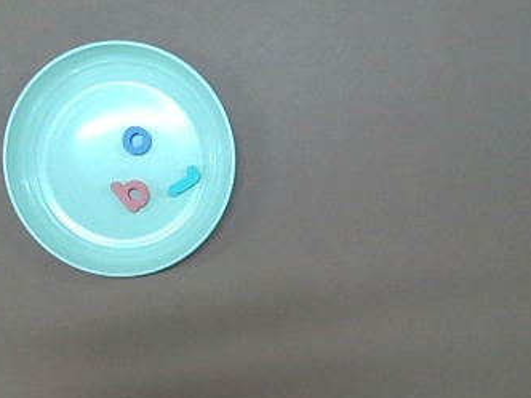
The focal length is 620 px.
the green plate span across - 19.5 centimeters.
